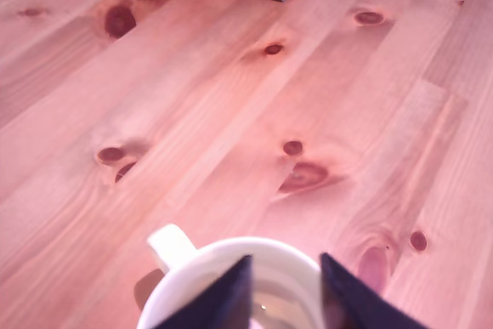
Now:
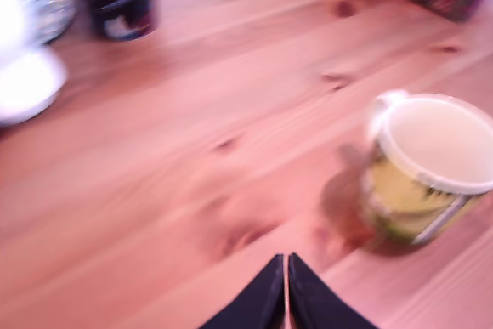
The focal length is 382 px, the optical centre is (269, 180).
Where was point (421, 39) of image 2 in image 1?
[232, 43]
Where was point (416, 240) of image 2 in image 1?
out of view
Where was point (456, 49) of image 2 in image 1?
[281, 45]
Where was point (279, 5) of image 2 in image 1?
[17, 43]
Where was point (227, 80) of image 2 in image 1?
out of view
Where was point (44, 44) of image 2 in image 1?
out of view
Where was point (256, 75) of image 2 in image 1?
out of view
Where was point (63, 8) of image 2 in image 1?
out of view
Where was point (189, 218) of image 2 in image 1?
out of view
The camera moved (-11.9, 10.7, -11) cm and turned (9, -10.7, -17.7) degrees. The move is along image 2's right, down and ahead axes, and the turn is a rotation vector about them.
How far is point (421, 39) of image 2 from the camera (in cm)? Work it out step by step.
Match in image 1: (232, 43)
Lens distortion: small
Corrected for the turn = (232, 43) rotated by (-9, 10.7, 17.7) degrees = (336, 112)
Shift in x = 336 - 421 = -85 px
Pixels from centre = 336 - 269 = 67 px
Depth = (focal length * move right - pixels from centre * move ahead) / shift = (382 * (-11.9) - 67 * (-11)) / (-85) = (-4545.8 - (-737)) / (-85) = -3808.8 / (-85) = 44.8 cm
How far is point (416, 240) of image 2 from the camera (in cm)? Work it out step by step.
Match in image 1: out of view, so can't triangulate
Estimated depth ~ 27.8 cm
